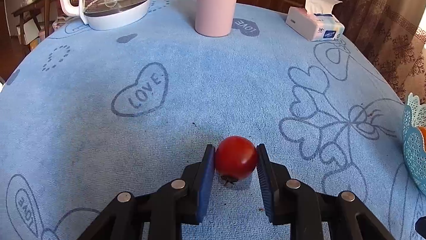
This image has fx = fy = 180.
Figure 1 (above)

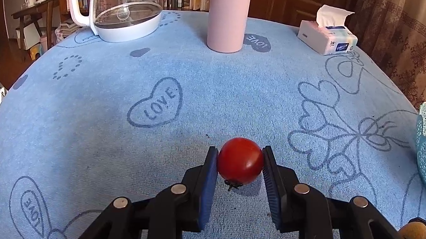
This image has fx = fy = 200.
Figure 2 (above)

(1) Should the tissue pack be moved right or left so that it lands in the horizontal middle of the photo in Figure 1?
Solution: left
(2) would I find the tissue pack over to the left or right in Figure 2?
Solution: right
